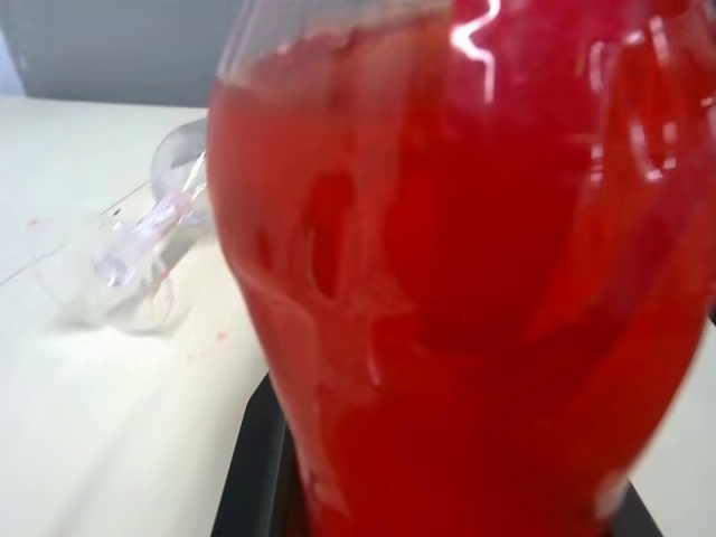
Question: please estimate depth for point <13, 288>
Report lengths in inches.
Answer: 11.6 in.

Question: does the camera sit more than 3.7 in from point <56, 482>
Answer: Yes.

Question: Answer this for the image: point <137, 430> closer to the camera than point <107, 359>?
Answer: Yes.

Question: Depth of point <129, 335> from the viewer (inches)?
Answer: 10.3 in.

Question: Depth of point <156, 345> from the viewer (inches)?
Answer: 10.0 in.

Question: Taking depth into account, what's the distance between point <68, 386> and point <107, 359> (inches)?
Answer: 0.9 in.

